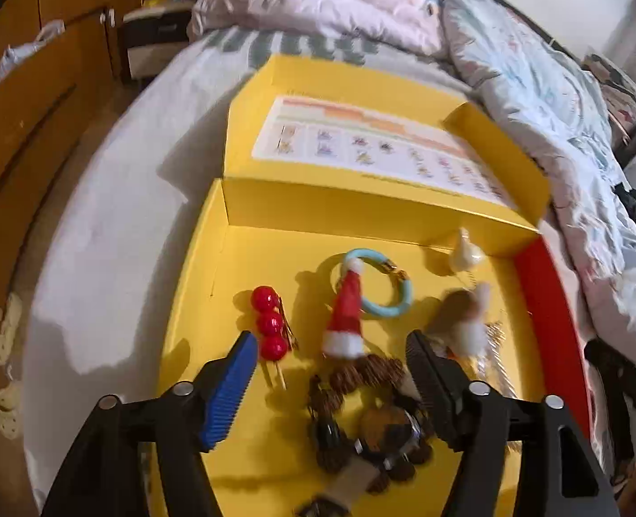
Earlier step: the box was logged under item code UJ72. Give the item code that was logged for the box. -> UJ72
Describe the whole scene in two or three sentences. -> An open yellow box with a printed sheet inside its lid rests on a bed with a pale sheet and rumpled bedding. Inside are a red beaded clip, a Santa hat ornament, a light blue ring-shaped band and a dark beaded bracelet. Black gripper parts show at the bottom, and brown wooden furniture stands at the left.
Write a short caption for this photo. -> Small accessories in an open box
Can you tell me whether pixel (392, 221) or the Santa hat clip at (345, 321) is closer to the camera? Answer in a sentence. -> The Santa hat clip at (345, 321) is closer.
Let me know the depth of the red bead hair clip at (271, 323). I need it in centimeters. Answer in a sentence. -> It's 18.0 cm away.
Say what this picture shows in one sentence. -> Black gripper fingers reach toward an open yellow box on a bed, with hair accessories and beaded jewelry inside it.
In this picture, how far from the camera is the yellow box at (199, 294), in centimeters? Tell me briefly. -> About 17.3 cm from the camera.
